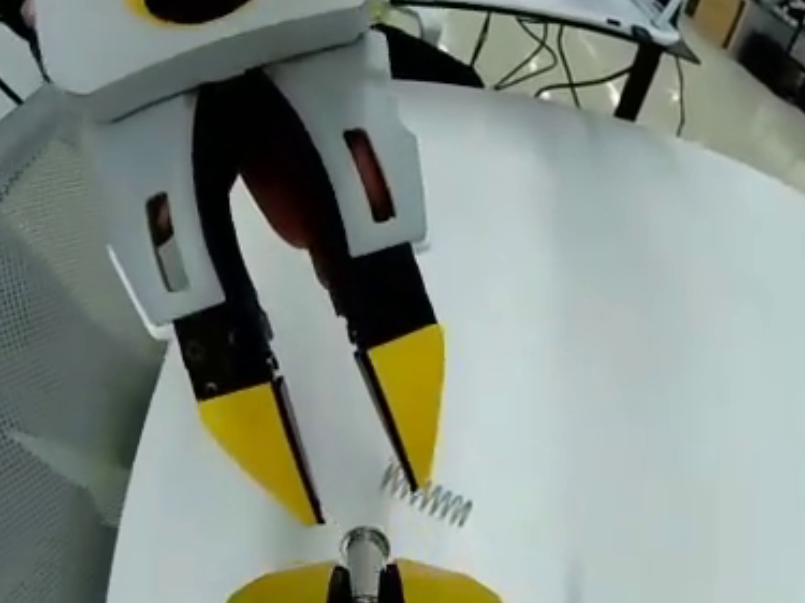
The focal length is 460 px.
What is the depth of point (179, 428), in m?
0.27
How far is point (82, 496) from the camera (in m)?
0.28
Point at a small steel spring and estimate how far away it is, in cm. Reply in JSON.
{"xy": [447, 507], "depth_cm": 24.1}
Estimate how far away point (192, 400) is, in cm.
27.4
